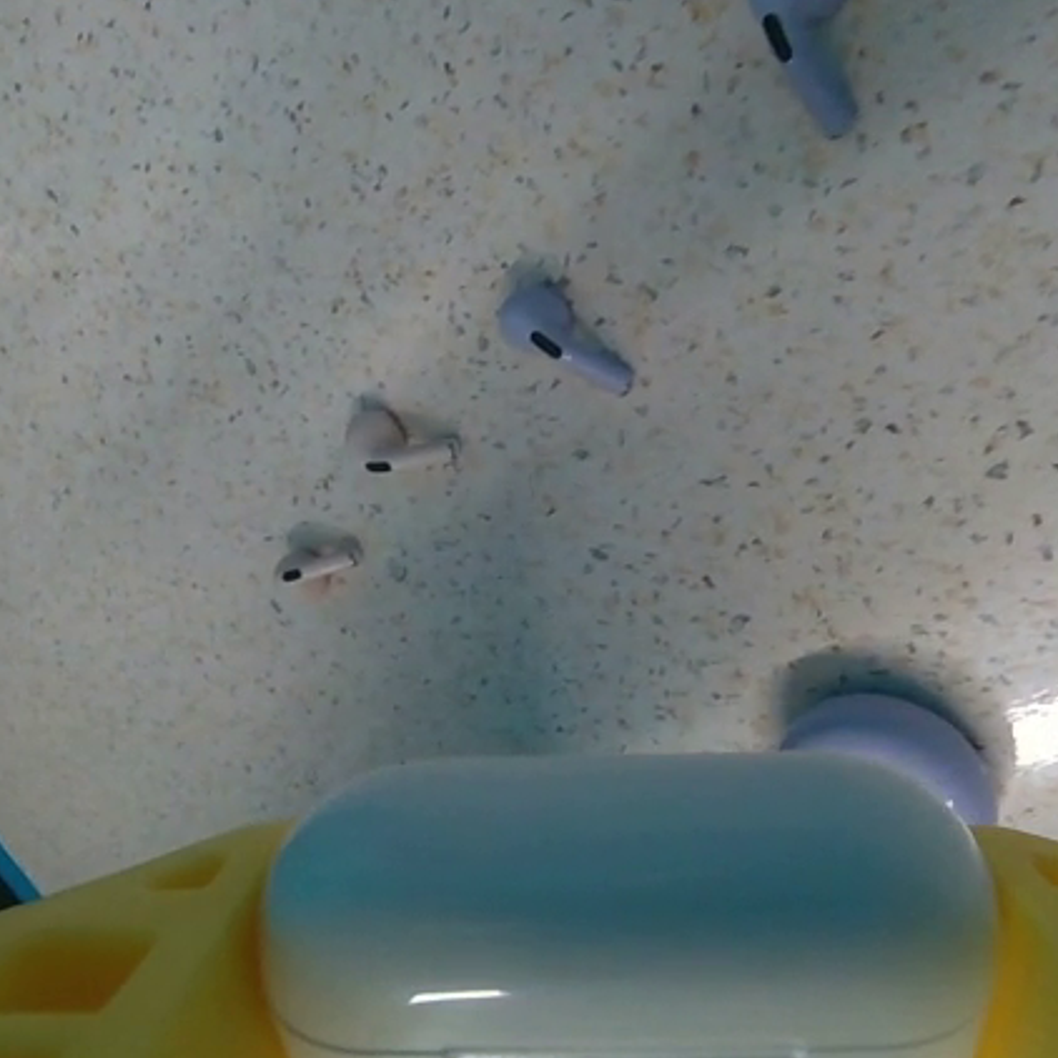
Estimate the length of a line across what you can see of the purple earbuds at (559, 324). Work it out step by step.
Physical size ≈ 2.7 cm
Edge pixels: (504, 297), (617, 353)
Size in pixels = √((617 − 504)² + (353 − 297)²) = 126 px
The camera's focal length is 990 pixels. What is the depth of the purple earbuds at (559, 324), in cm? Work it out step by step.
Depth = focal length × physical size / size in pixels = 990 × 2.7 / 126 = 21.2 cm
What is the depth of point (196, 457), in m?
0.311
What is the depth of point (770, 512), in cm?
21.4
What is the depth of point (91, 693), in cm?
42.5
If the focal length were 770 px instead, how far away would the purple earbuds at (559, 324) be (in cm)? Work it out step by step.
Depth = focal length × physical size / size in pixels = 770 × 2.7 / 126 = 16.5 cm
